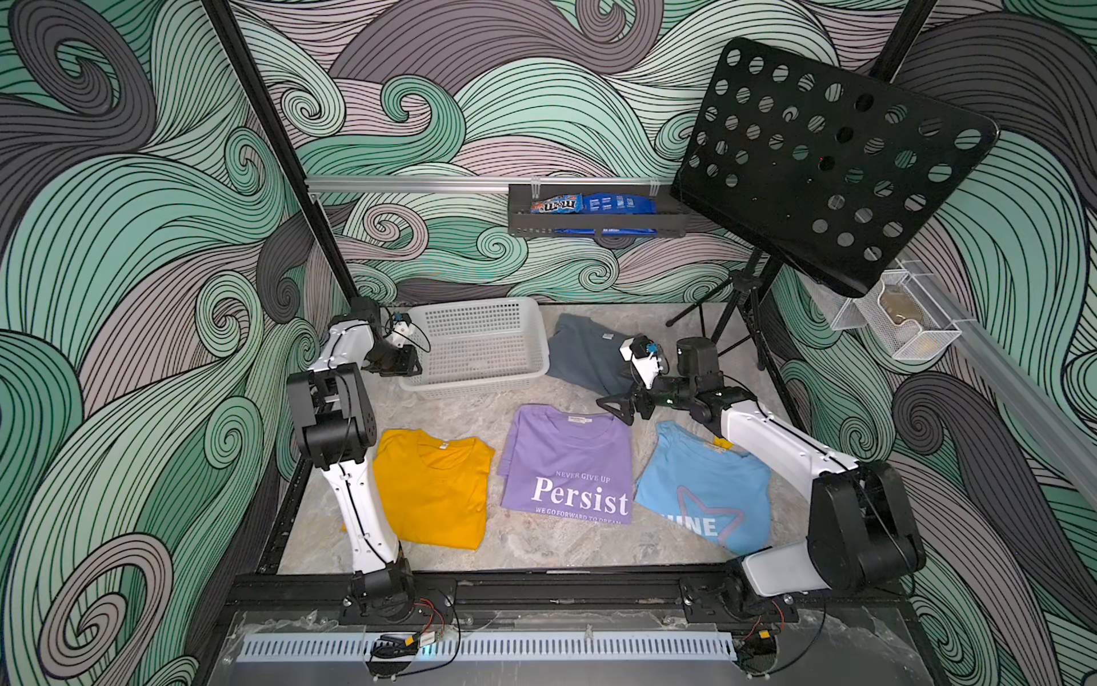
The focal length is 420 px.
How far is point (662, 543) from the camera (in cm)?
81.9
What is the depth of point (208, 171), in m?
0.714
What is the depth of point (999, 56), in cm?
60.6
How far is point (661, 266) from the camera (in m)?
1.186
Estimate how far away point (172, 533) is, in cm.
63.9
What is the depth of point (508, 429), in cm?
97.7
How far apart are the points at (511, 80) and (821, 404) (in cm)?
100.0
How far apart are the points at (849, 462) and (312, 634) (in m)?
0.871
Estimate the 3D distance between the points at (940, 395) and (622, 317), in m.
0.691
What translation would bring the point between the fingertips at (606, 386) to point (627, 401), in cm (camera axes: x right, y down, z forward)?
2.1, 1.5, -10.3
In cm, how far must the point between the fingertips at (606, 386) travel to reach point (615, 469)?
19.7
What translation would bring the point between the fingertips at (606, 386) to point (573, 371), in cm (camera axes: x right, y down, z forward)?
-5.0, -1.5, 20.3
